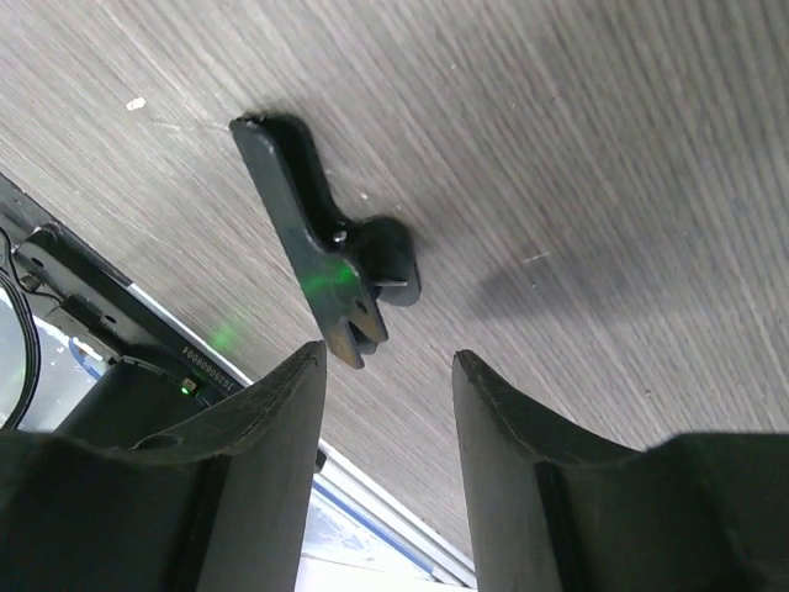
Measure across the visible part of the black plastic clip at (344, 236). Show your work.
Actual size: about 7.1 cm
Edges: (289, 114), (388, 333)
Size in pixels = sqrt((388 - 289)^2 + (333 - 114)^2) = 240 px
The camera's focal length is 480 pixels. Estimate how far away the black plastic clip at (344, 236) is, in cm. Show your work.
Distance from the camera = focal length * actual size / size in pixels = 480 * 7.1 / 240 = 14.2 cm
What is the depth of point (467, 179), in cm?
12.3
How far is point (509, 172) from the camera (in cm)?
11.8
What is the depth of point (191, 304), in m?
0.220
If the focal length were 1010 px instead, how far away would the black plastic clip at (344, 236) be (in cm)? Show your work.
Distance from the camera = focal length * actual size / size in pixels = 1010 * 7.1 / 240 = 29.9 cm
